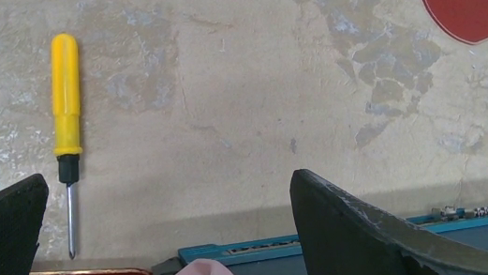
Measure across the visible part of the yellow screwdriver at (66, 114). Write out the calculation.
Actual size: about 14.7 cm
Edge pixels: (64, 34), (71, 258)
Size in the image = sqrt((71 - 64)^2 + (258 - 34)^2) = 224 px
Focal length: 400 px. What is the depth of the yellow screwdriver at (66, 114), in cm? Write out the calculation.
Depth = focal length * actual size / size in the image = 400 * 14.7 / 224 = 26.2 cm
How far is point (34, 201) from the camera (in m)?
0.13
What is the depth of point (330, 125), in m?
0.31
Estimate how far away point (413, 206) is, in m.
0.32
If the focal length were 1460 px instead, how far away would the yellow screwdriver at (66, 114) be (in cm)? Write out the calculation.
Depth = focal length * actual size / size in the image = 1460 * 14.7 / 224 = 95.8 cm
